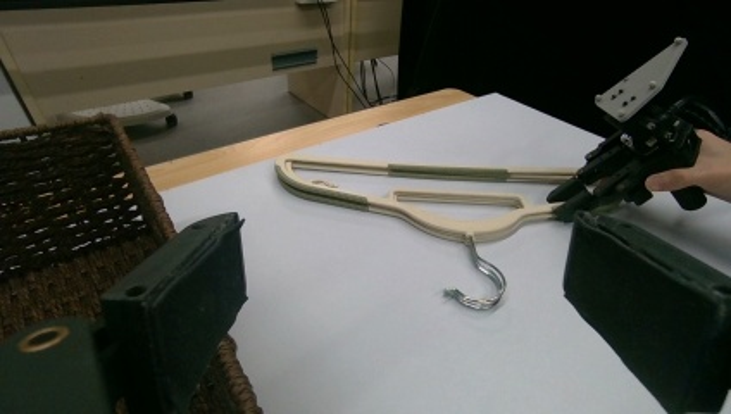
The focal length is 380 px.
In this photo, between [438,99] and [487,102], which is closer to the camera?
[487,102]

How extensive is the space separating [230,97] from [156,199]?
2.069m

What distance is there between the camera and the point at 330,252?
35.3 cm

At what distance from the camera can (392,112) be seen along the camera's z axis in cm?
65.4

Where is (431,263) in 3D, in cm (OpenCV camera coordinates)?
(6.2, 5.2, 35.0)

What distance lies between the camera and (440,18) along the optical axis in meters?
1.376

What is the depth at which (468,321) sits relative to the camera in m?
0.301

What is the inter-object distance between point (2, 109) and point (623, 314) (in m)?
1.477

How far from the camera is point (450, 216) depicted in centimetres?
40.6

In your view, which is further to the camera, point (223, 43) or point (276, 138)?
point (223, 43)

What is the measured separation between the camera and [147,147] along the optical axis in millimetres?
1615

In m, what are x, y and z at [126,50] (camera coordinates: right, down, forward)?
(-0.762, -0.498, 1.182)

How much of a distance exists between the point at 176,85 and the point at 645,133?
1403 millimetres

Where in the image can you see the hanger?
(406, 195)

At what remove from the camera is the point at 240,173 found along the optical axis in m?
0.446

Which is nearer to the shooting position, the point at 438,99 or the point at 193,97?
the point at 438,99

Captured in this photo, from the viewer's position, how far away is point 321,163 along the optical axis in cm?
46.2
